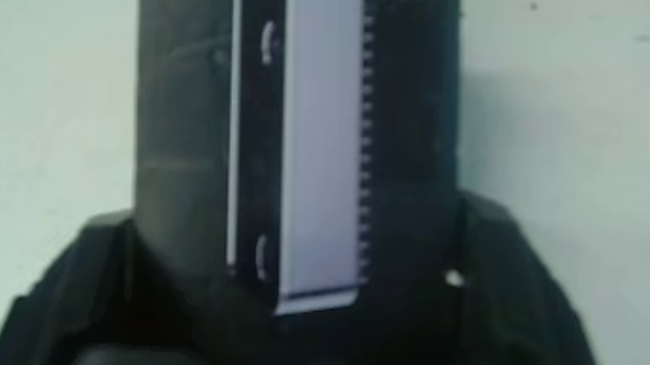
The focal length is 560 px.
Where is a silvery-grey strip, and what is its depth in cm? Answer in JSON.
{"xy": [330, 53], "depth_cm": 8.9}
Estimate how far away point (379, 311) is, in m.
0.095
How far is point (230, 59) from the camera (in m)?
0.092
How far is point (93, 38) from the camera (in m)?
0.170
